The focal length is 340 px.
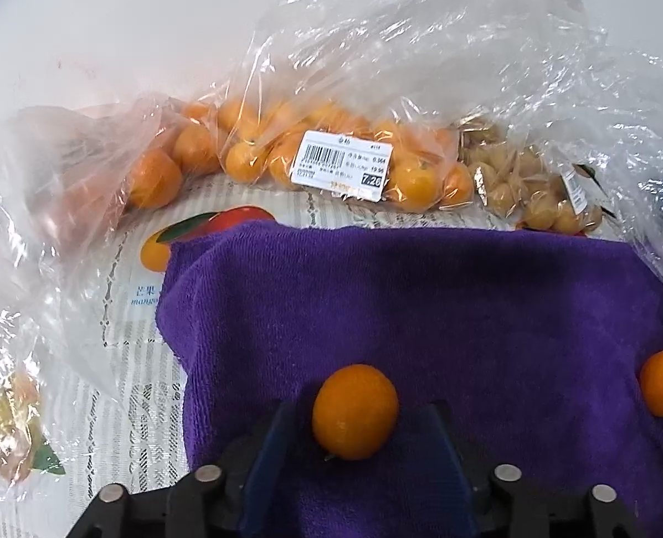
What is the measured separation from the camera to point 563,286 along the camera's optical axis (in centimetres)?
17.4

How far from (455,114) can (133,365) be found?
0.256 m

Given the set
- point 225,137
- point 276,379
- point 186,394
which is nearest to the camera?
point 186,394

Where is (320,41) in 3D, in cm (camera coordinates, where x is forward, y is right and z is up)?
(19.6, -1.0, 15.7)

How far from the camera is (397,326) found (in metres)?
0.157

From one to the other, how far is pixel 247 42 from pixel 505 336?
0.259m

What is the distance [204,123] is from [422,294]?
18.9 cm

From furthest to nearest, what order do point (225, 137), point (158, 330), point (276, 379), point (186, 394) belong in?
1. point (225, 137)
2. point (158, 330)
3. point (276, 379)
4. point (186, 394)

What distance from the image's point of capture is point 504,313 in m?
0.167

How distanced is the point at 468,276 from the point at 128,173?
0.202m

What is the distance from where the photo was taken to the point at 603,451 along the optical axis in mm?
117

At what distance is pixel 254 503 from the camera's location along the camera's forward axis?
0.213ft

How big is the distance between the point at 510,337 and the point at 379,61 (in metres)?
0.197

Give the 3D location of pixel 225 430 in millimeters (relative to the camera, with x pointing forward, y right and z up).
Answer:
(104, -37, -54)

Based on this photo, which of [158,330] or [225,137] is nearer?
[158,330]

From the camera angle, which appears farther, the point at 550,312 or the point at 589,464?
the point at 550,312

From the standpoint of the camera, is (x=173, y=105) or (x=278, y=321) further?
(x=173, y=105)

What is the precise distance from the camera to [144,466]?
11.6 cm

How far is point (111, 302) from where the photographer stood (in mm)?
163

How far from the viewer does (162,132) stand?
200mm

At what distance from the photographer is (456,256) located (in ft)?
0.523

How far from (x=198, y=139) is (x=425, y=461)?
0.781 ft

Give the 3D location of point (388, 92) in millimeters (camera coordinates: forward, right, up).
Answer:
(211, 36, 124)
